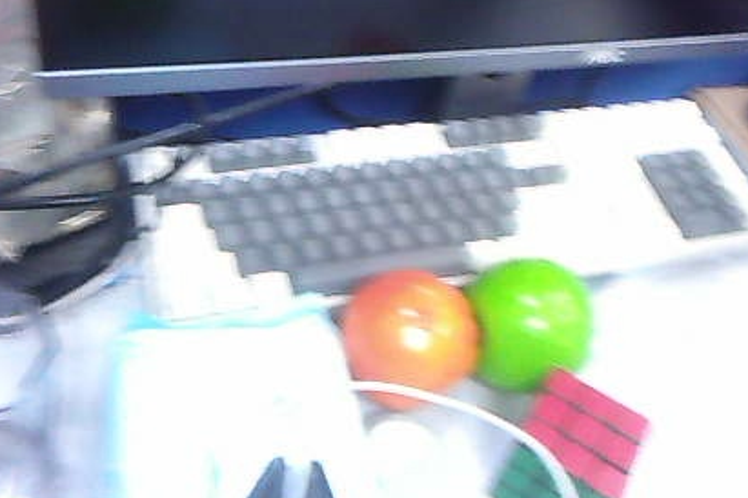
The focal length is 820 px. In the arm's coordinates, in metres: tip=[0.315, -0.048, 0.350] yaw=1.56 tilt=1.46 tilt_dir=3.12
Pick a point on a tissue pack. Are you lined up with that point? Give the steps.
Tissue pack: at (224, 413)
Where the gripper would land if it went straight down: below the image
Error right in the image ≈ -0.039 m
Error up in the image ≈ 0.198 m
Image right, in the arm's axes = (cos(yaw), sin(yaw)) = (cos(1.56), sin(1.56)) = (0.011, 1.000)
Image up, in the arm's axes = (-sin(yaw), cos(yaw)) = (-1.000, 0.011)
Move = error right * image right + error up * image up = -0.039 * (0.011, 1.000) + 0.198 * (-1.000, 0.011) = (-0.198, -0.037) m
New position = tip + move = (0.315, -0.048) + (-0.198, -0.037) = (0.117, -0.085) m
Distance to move = sqrt((-0.198)^2 + (-0.037)^2) = 0.201 m
Lined up (within 0.02 m)? 0.201 >= 0.02, so no
